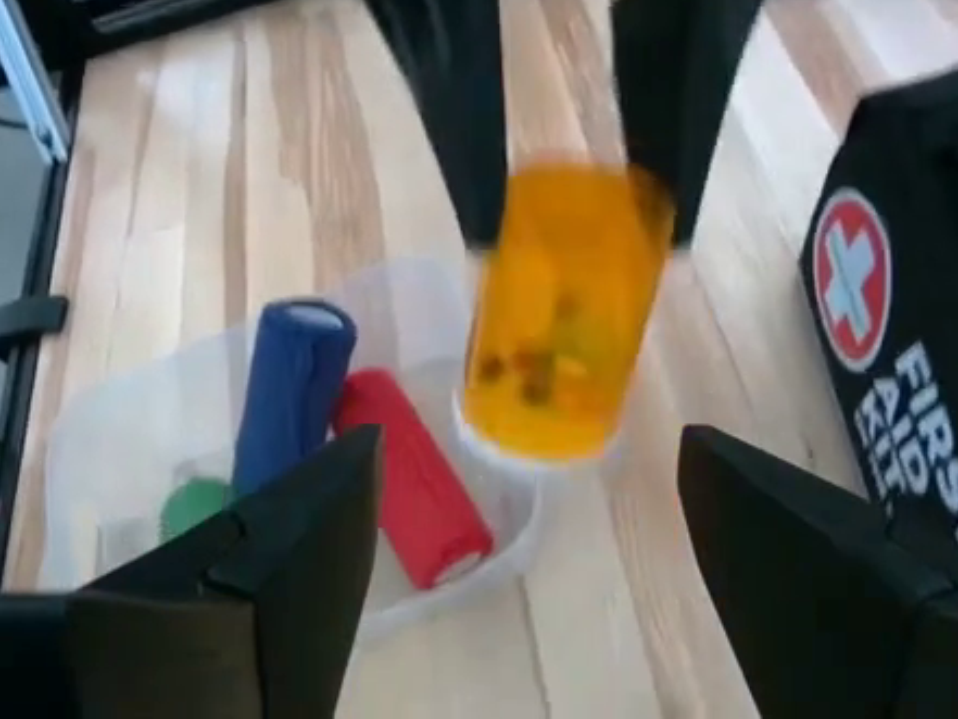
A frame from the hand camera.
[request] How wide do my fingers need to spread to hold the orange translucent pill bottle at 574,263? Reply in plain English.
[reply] The breadth of the orange translucent pill bottle at 574,263 is about 0.034 meters.
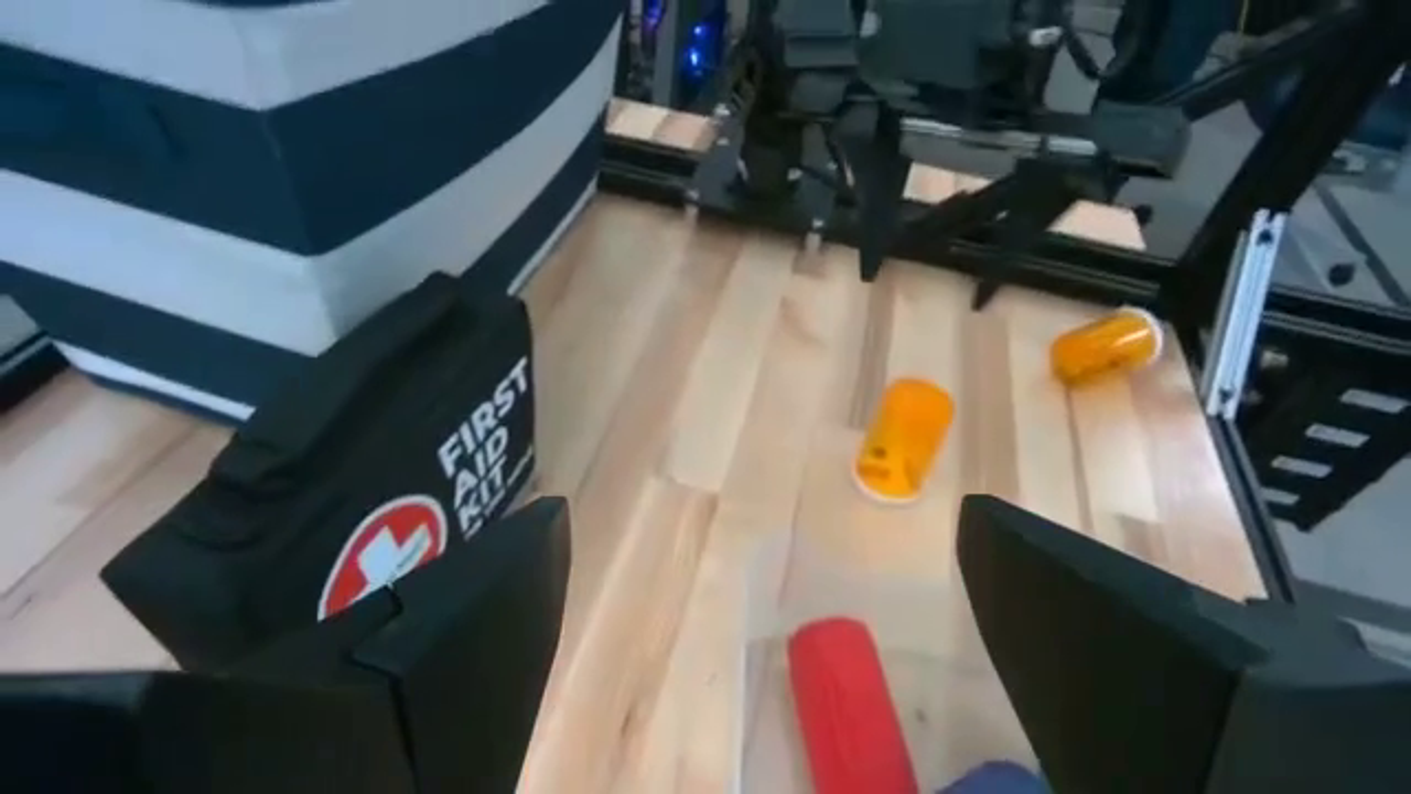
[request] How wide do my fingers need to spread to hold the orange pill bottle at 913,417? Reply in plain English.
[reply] The breadth of the orange pill bottle at 913,417 is about 0.043 meters.
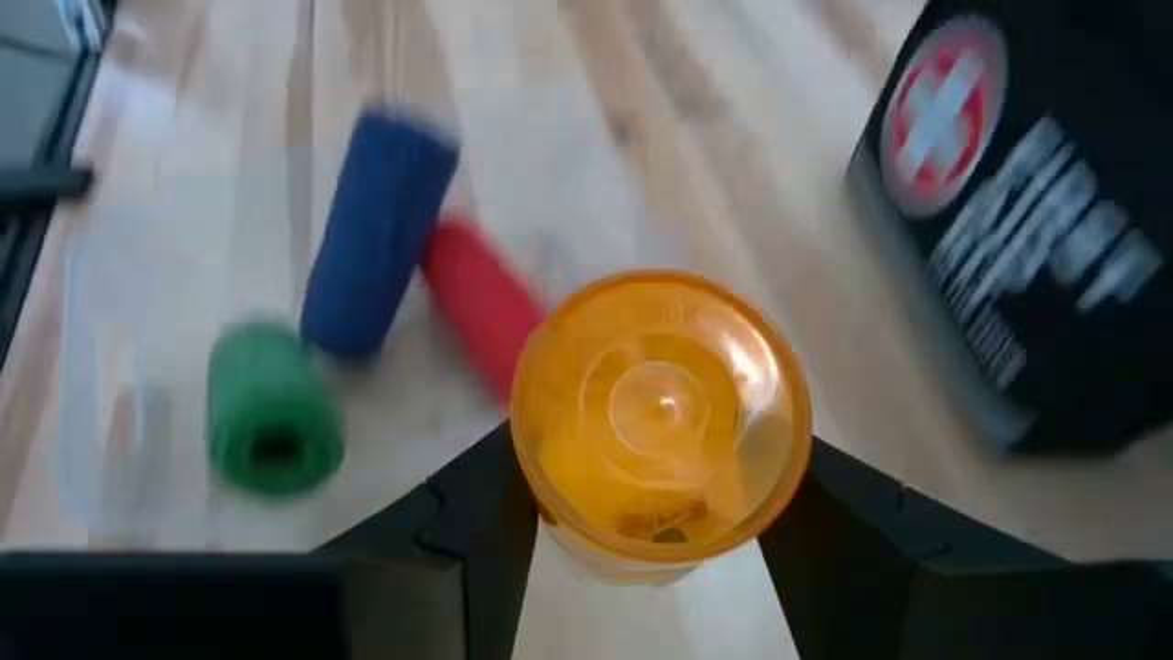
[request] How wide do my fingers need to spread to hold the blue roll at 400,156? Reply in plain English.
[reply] The breadth of the blue roll at 400,156 is about 0.038 meters.
